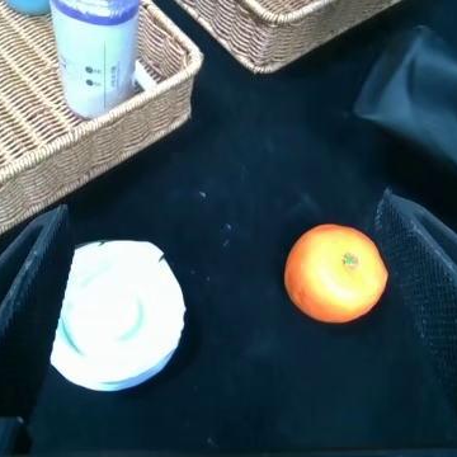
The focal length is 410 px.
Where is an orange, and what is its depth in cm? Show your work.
Pixel: (337, 272)
Edge pixels: (290, 251), (379, 296)
Apparent span = sqrt((379 - 290)^2 + (296 - 251)^2) = 100 px
True span: about 7.1 cm
Depth = focal length * true span / apparent span = 410 * 7.1 / 100 = 29.1 cm
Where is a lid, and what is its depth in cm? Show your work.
Pixel: (118, 315)
Edge pixels: (106, 390), (140, 241)
Apparent span = sqrt((140 - 106)^2 + (390 - 241)^2) = 153 px
True span: about 10.3 cm
Depth = focal length * true span / apparent span = 410 * 10.3 / 153 = 27.6 cm
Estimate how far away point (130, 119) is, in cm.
33.5
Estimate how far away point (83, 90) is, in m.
0.336
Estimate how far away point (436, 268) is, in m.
0.093
